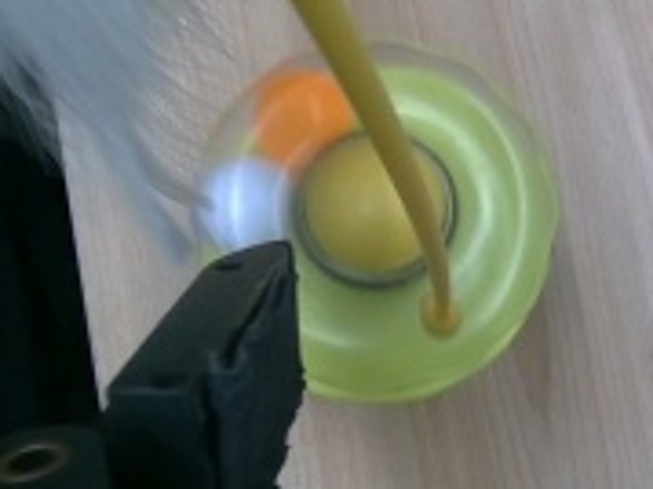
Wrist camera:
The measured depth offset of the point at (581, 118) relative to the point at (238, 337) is 16 cm.
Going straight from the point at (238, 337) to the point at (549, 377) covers 17 cm.
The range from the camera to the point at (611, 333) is 23 cm.
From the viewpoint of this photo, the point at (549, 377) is 23 cm away.
